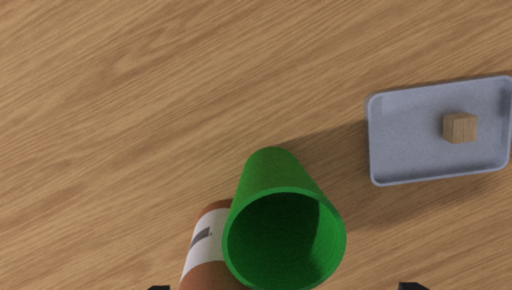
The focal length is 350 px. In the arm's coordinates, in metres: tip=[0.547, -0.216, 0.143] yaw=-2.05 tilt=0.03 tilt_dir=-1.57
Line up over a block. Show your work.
Block: at (459, 127)
Going straight down, the gripper lands at: (266, 170)
Gap right in the image: about 0.141 m
Gap up in the image: about 0.035 m
Image right, in the arm's axes = (cos(yaw), sin(yaw)) = (cos(-2.05), sin(-2.05)) = (-0.461, -0.887)
Image up, in the arm's axes = (-sin(yaw), cos(yaw)) = (0.887, -0.461)
Move = gap right * image right + gap up * image up = 0.141 * (-0.461, -0.887) + 0.035 * (0.887, -0.461) = (-0.034, -0.141) m
New position = tip + move = (0.547, -0.216) + (-0.034, -0.141) = (0.513, -0.357) m
Length of the move = sqrt((-0.034)^2 + (-0.141)^2) = 0.145 m
Lined up before moving (within 0.02 m)? 0.145 >= 0.02, so no
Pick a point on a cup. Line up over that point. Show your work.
Cup: at (281, 226)
Going straight down, the gripper lands at: (266, 170)
Gap right in the image: about 0.009 m
Gap up in the image: about -0.029 m
Image right, in the arm's axes = (cos(yaw), sin(yaw)) = (cos(-2.05), sin(-2.05)) = (-0.461, -0.887)
Image up, in the arm's axes = (-sin(yaw), cos(yaw)) = (0.887, -0.461)
Move = gap right * image right + gap up * image up = 0.009 * (-0.461, -0.887) + (-0.029) * (0.887, -0.461) = (-0.030, 0.005) m
New position = tip + move = (0.547, -0.216) + (-0.030, 0.005) = (0.517, -0.211) m
Length of the move = sqrt((-0.030)^2 + 0.005^2) = 0.030 m
Lined up before moving (within 0.02 m)? 0.030 >= 0.02, so no
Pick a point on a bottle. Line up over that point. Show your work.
Bottle: at (209, 253)
Going straight down, the gripper lands at: (266, 170)
Gap right in the image: about -0.040 m
Gap up in the image: about -0.027 m
Image right, in the arm's axes = (cos(yaw), sin(yaw)) = (cos(-2.05), sin(-2.05)) = (-0.461, -0.887)
Image up, in the arm's axes = (-sin(yaw), cos(yaw)) = (0.887, -0.461)
Move = gap right * image right + gap up * image up = -0.040 * (-0.461, -0.887) + (-0.027) * (0.887, -0.461) = (-0.006, 0.048) m
New position = tip + move = (0.547, -0.216) + (-0.006, 0.048) = (0.541, -0.168) m
Length of the move = sqrt((-0.006)^2 + 0.048^2) = 0.048 m
Lined up before moving (within 0.02 m)? 0.048 >= 0.02, so no
